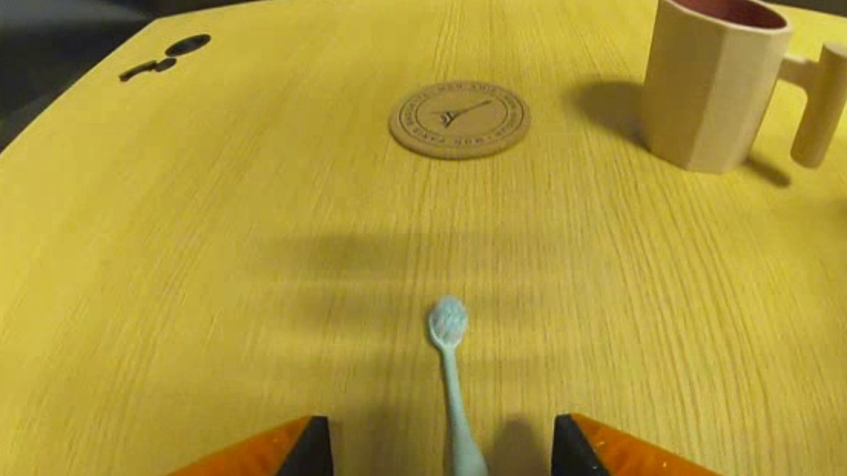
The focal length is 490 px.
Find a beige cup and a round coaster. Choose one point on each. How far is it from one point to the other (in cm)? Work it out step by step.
Beige cup: pixel (721, 33), depth ≈ 20.0 cm
Round coaster: pixel (462, 117), depth ≈ 31.9 cm
Offset across the image ≈ 12.8 cm
Depth offset = 31.9 − 20.0 = 11.9 cm
Distance = √(offset across the image² + depth offset²) = √(12.8² + 11.9²) = 17.5 cm
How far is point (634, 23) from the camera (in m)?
0.440
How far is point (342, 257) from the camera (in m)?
0.235
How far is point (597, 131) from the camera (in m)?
0.302
